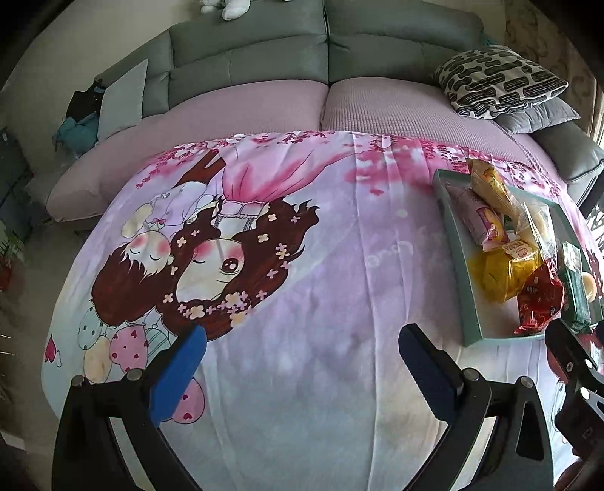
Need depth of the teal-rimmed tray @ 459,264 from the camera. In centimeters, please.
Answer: approximately 19.3 centimeters
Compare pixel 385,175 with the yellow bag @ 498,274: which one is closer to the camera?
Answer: the yellow bag @ 498,274
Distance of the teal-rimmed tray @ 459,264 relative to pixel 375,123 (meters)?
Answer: approximately 0.365 meters
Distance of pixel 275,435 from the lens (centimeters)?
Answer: approximately 14.5 centimeters
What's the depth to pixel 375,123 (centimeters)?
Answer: approximately 41.1 centimeters
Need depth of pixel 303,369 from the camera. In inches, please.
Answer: approximately 7.0 inches
